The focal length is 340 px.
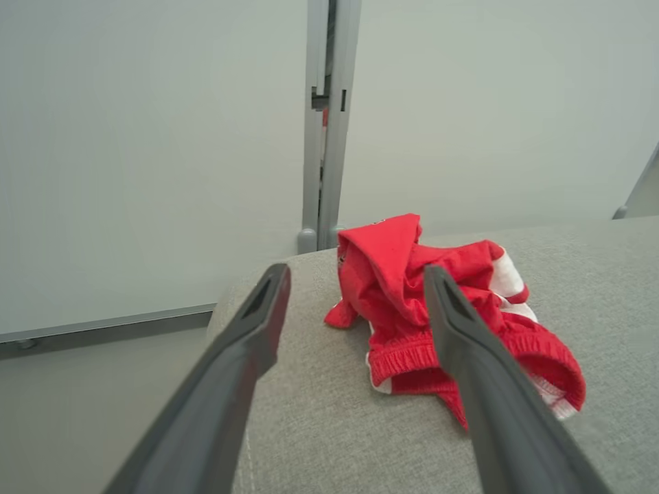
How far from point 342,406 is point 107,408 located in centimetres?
53.7

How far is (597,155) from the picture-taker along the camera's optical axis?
2.719 ft

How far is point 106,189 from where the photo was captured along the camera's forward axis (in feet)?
1.741

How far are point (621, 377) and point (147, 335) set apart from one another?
77.1cm

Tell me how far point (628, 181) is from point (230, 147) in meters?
1.106

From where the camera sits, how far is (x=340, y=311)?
0.955 feet

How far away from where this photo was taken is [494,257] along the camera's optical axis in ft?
0.753

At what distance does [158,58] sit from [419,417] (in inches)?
21.10

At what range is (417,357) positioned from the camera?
211 millimetres

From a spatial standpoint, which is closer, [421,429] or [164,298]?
[421,429]

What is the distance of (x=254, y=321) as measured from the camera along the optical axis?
0.086 metres

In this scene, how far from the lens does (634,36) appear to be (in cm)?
67.1

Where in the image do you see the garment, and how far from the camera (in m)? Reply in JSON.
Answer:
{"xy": [413, 309], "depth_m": 0.204}

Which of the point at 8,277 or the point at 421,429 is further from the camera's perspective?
the point at 8,277

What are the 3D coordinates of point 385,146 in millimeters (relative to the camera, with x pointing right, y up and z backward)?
(109, 193, -639)

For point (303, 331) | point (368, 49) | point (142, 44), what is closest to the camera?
point (303, 331)

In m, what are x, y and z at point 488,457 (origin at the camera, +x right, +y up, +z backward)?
(0.030, -0.040, -0.062)

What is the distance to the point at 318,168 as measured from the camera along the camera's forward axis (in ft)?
2.057
